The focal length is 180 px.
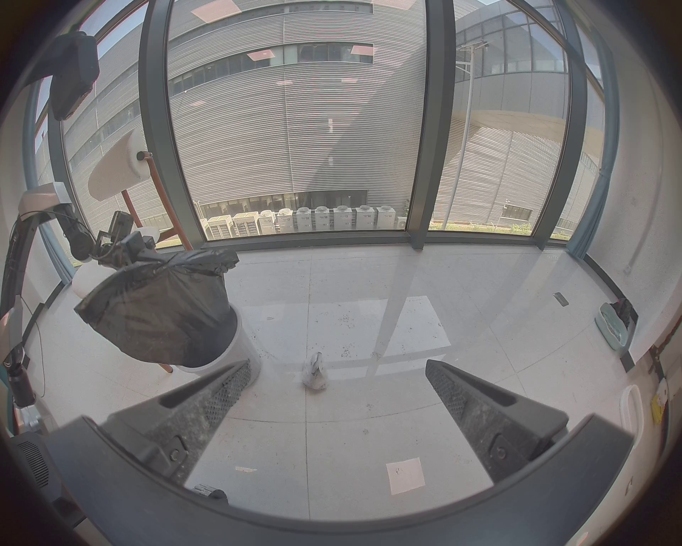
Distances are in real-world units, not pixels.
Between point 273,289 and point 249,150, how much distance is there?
2.331 feet

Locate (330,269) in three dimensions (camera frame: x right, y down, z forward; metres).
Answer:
(-0.038, -0.026, 0.939)

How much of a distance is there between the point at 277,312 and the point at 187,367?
428 mm

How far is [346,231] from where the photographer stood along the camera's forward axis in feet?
3.669

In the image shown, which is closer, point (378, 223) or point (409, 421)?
point (409, 421)

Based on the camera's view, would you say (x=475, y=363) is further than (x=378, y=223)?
No

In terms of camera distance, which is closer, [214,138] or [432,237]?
[214,138]

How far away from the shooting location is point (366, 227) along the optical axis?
110.5cm

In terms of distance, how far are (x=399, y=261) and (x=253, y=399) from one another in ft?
2.955

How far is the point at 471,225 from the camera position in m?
1.073

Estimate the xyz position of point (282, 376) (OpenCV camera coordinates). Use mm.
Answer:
(-187, 345, 555)

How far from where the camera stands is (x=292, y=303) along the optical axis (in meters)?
0.788

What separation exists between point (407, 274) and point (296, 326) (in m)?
0.578

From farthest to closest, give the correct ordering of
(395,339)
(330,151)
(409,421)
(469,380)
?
1. (330,151)
2. (395,339)
3. (409,421)
4. (469,380)

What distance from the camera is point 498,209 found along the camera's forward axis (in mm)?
993

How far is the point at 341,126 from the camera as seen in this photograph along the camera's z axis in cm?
72.7

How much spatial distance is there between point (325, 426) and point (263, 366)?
29.4cm

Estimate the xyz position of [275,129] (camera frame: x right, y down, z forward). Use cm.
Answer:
(-29.7, -68.7, 70.6)

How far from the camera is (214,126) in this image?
25.05 inches

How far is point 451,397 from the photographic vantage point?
65mm

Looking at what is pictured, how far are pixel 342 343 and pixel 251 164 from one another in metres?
0.950

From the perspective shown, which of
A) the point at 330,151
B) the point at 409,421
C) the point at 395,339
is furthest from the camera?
the point at 330,151

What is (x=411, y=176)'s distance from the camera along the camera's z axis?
898 mm
